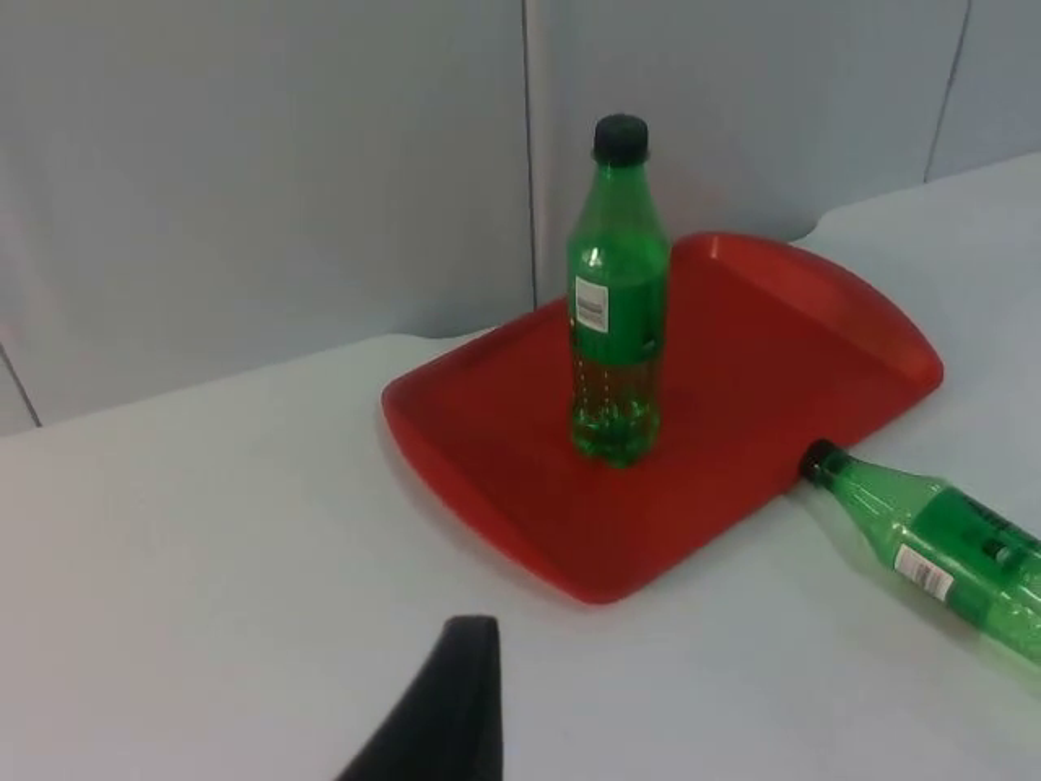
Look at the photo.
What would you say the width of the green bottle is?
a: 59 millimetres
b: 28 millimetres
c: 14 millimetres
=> a
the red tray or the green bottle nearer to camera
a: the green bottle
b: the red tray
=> a
